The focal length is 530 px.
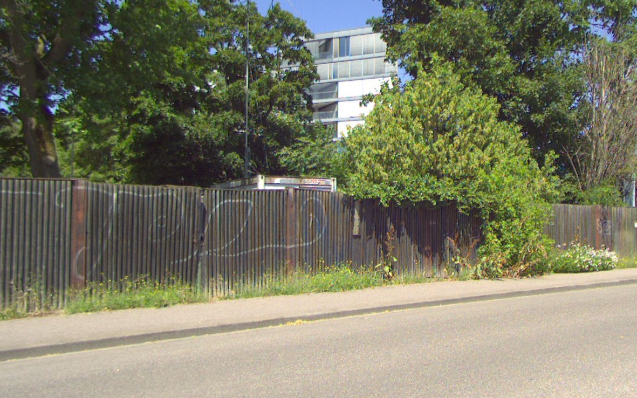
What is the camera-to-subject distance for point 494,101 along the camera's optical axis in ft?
69.0

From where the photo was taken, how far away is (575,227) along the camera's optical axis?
55.9 feet

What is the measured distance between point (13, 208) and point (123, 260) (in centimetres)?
180

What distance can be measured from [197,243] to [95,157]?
38036 millimetres

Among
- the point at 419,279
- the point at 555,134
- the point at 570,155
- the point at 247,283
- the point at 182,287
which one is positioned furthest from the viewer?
the point at 555,134

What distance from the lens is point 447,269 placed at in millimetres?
13657

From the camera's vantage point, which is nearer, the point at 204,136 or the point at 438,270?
the point at 438,270

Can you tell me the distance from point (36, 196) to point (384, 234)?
701 cm

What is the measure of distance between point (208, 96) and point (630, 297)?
25.3 meters

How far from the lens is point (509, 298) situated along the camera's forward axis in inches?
398

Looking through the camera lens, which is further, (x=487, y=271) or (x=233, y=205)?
(x=487, y=271)

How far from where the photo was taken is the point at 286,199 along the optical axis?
11.1 meters

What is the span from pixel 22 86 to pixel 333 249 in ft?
36.8

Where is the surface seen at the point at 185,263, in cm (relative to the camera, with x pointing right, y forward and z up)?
(-242, 997, -116)

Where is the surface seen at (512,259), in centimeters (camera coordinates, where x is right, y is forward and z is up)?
(496, 1319, -147)

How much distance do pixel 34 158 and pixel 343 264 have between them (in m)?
11.0

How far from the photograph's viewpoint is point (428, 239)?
13410 mm

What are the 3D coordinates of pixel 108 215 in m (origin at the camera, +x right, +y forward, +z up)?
(-3.52, 9.25, -0.28)

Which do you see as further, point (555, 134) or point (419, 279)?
point (555, 134)

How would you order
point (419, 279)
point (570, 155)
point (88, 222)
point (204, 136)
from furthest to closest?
point (204, 136) → point (570, 155) → point (419, 279) → point (88, 222)

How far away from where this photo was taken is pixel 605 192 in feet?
62.5

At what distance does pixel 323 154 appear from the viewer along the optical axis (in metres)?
26.3

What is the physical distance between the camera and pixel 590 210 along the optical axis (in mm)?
17633
